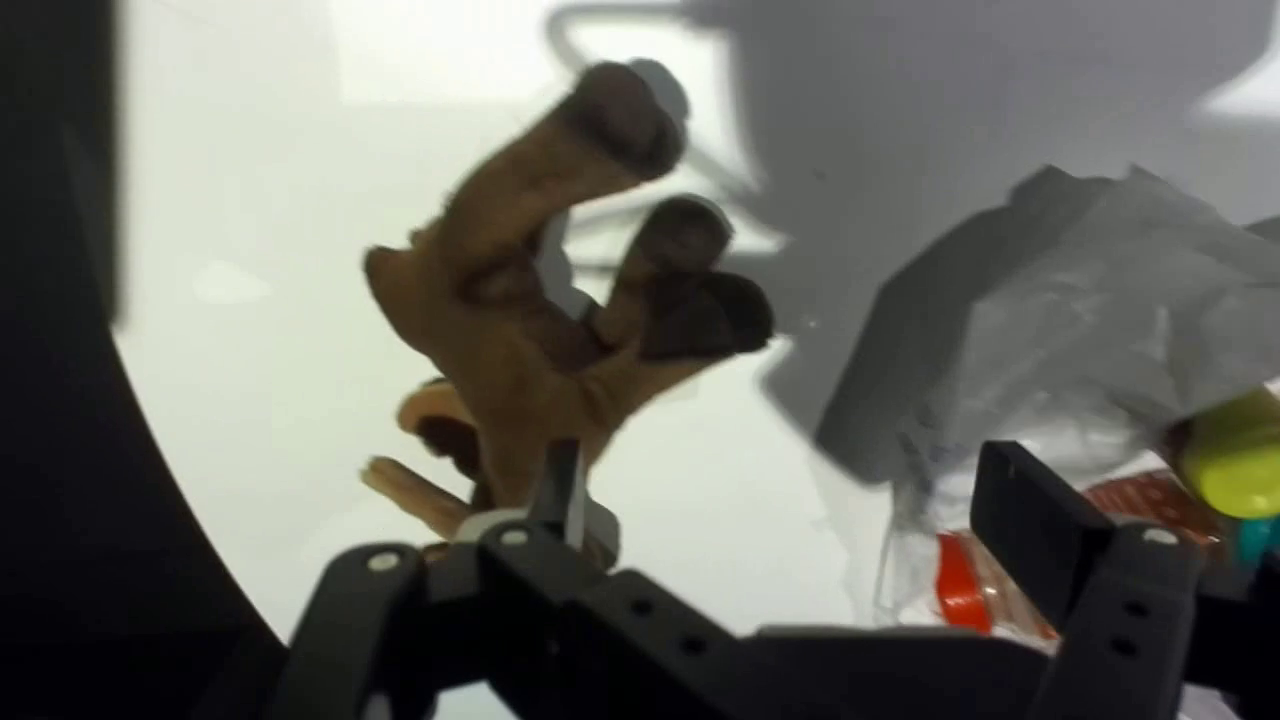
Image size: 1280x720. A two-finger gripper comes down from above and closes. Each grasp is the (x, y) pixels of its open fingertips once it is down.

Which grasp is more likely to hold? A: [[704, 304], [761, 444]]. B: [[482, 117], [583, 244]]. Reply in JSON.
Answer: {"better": "B", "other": "finger_hits_object"}

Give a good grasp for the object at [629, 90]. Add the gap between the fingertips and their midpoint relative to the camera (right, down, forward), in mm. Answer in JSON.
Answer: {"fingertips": [[591, 276], [657, 422]], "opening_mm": 68, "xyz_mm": [-7, -4, 283]}

